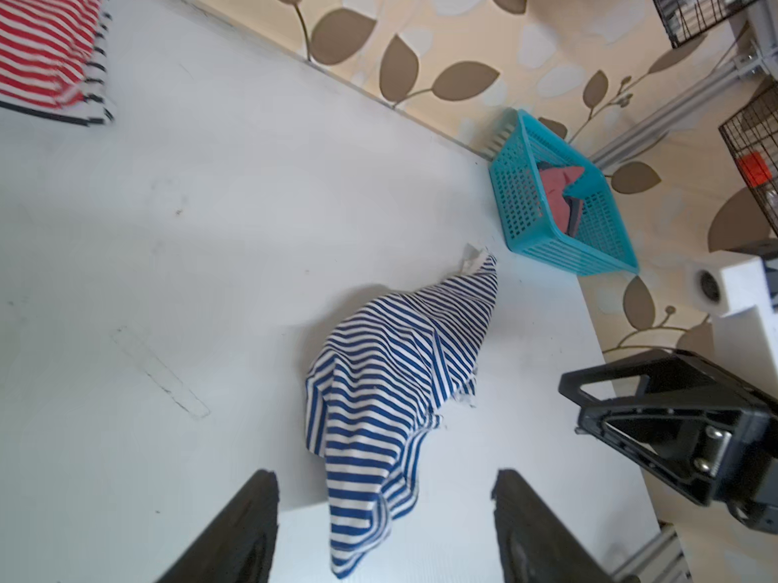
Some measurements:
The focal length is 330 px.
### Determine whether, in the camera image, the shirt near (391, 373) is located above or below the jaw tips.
above

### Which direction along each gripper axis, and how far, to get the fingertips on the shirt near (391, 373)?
right: 0.7 centimetres, down: 9.6 centimetres, forward: 17.1 centimetres

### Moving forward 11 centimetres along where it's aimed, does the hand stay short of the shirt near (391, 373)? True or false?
true

